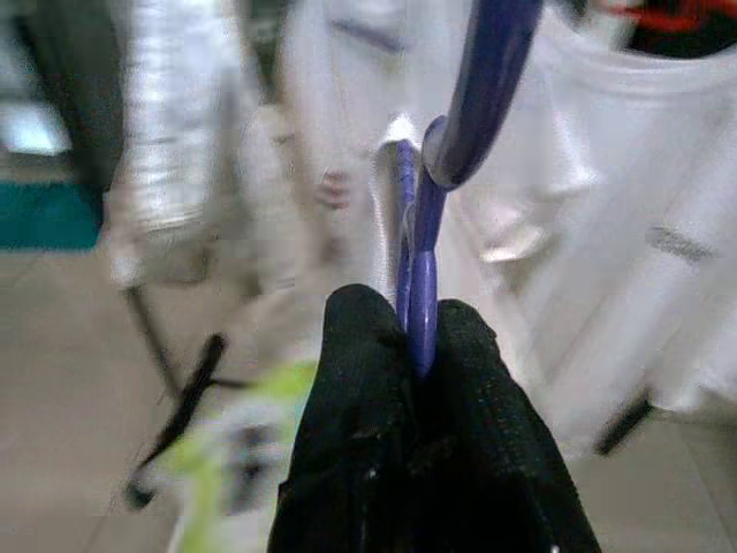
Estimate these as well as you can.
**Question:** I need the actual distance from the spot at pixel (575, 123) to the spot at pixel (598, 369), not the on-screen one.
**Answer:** about 272 mm

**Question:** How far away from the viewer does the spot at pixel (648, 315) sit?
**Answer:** about 430 mm

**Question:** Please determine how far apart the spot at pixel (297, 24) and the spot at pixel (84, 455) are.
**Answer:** about 890 mm

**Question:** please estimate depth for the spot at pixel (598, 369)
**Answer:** about 511 mm

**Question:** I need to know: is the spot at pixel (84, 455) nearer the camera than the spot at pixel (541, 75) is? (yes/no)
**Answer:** no

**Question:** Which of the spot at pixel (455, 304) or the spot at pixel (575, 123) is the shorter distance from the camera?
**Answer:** the spot at pixel (455, 304)

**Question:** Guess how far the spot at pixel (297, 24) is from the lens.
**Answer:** about 472 mm

